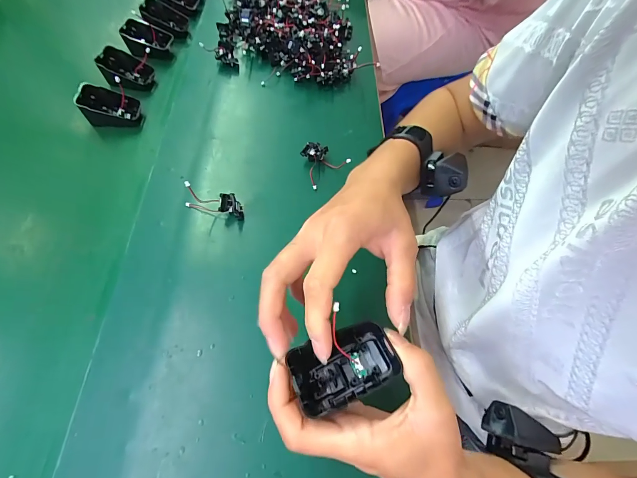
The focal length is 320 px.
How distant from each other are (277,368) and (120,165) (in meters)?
1.259

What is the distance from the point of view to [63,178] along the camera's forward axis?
1.102 m

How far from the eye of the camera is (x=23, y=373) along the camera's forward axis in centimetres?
29.1

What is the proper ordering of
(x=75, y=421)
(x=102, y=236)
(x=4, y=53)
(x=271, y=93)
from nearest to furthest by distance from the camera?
(x=75, y=421)
(x=271, y=93)
(x=4, y=53)
(x=102, y=236)

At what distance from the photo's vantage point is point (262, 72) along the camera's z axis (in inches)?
19.88

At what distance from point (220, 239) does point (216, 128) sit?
167mm

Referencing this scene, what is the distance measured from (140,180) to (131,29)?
0.850 metres

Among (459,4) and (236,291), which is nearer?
(236,291)

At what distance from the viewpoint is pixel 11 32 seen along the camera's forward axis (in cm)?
74.3

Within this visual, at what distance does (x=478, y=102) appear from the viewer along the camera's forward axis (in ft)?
1.071

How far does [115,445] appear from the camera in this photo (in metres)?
0.258

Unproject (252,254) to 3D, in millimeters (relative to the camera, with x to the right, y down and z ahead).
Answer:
(-74, 17, 356)

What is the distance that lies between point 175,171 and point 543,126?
1.264 ft

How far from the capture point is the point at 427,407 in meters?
0.198

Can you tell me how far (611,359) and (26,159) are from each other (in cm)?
140.8

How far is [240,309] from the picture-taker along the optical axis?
1.053 feet

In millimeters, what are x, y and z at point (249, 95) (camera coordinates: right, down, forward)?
(-104, -215, 479)

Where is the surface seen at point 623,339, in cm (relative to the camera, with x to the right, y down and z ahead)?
(22.5, 7.5, 23.6)

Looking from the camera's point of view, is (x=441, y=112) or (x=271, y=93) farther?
(x=271, y=93)

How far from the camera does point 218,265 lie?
348mm

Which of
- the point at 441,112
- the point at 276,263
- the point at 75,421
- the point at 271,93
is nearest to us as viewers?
the point at 276,263

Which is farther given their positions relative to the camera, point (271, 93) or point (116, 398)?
point (271, 93)

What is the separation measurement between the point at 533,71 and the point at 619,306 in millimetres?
198
